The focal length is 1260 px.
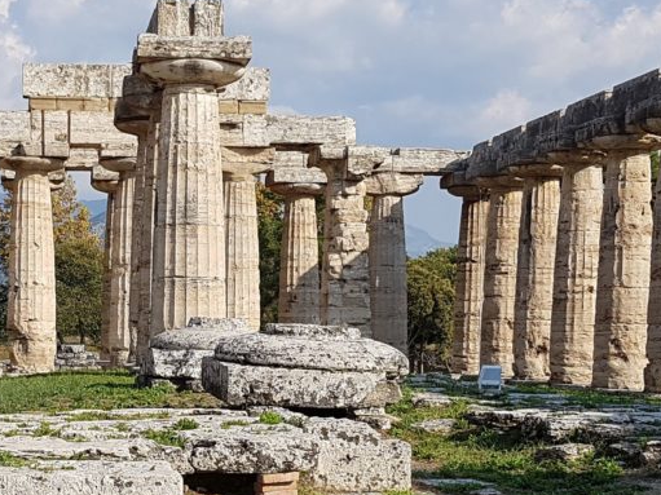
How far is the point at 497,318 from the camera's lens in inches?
1573

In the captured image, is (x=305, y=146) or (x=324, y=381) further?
(x=305, y=146)

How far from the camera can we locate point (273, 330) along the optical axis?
74.2ft

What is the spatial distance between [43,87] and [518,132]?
46.7 ft

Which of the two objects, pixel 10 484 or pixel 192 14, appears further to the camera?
pixel 192 14

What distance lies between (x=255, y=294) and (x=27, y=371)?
11574 millimetres

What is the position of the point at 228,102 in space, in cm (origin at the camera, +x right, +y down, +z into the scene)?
(-316, -444, 3847)

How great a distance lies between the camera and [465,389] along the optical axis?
99.7ft

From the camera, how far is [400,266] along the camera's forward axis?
41.8m

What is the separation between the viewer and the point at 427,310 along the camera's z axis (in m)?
63.2

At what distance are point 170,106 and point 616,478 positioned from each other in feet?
33.8

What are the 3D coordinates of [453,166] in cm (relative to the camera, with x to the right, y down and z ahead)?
(390, -265, 4176)

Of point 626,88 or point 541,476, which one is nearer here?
point 541,476

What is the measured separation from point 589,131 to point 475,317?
11218 mm

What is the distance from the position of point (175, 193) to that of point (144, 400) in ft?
18.4

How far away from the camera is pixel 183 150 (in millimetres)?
21890

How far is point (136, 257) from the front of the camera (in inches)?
1154

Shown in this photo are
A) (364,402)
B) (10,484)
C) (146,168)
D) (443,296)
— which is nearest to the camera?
(10,484)

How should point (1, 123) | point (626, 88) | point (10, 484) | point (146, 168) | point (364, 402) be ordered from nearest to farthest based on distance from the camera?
point (10, 484) < point (364, 402) < point (146, 168) < point (626, 88) < point (1, 123)

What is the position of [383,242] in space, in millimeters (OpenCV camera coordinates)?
(1647, -166, 41382)

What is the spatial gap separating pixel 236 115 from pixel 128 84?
13.5 metres

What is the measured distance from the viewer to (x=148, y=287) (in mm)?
26573

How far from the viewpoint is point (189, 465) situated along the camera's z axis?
10580 mm
